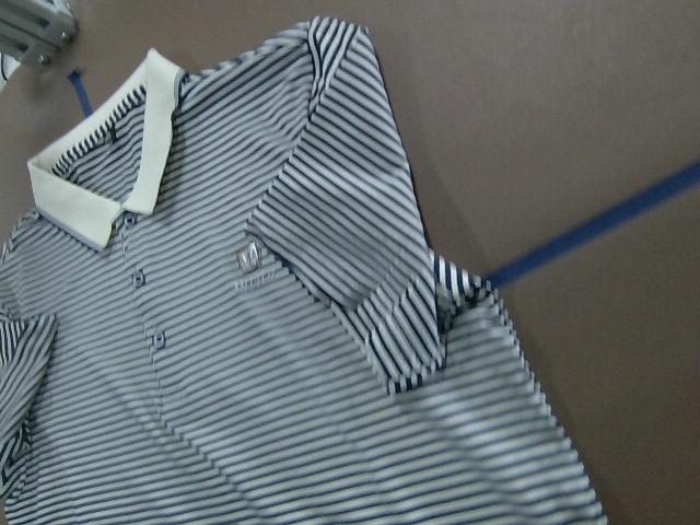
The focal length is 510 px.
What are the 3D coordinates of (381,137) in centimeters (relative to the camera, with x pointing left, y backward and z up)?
(-1.8, -30.3, 7.4)

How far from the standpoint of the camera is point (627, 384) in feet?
0.793

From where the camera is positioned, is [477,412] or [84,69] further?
[84,69]

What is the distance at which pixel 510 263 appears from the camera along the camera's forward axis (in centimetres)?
27.1

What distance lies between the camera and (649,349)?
0.784 ft

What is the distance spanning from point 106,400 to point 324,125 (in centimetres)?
27.1

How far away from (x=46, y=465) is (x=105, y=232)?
20.2cm

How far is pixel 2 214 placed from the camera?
487mm

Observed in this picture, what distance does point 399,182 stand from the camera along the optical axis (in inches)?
11.52

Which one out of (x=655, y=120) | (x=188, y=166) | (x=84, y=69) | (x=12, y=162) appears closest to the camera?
(x=655, y=120)

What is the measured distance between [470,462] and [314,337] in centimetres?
11.6

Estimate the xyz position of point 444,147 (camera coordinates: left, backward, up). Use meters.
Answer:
(-0.054, -0.294, 0.066)

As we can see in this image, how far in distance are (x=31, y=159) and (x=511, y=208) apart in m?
0.441

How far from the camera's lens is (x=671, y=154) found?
242 mm

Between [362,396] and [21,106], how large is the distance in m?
0.443

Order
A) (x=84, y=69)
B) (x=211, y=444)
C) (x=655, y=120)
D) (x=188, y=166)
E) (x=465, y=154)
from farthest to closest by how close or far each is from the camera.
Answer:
1. (x=84, y=69)
2. (x=188, y=166)
3. (x=211, y=444)
4. (x=465, y=154)
5. (x=655, y=120)

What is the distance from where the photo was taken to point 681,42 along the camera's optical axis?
0.801 feet

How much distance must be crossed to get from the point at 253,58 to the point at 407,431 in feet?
0.868

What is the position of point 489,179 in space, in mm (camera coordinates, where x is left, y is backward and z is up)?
(-77, -281, 45)

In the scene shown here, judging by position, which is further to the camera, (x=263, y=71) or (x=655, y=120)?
(x=263, y=71)

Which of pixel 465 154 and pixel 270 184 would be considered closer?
pixel 465 154

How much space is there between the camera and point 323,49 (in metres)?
0.326

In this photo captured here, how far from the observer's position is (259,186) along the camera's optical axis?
0.350 meters
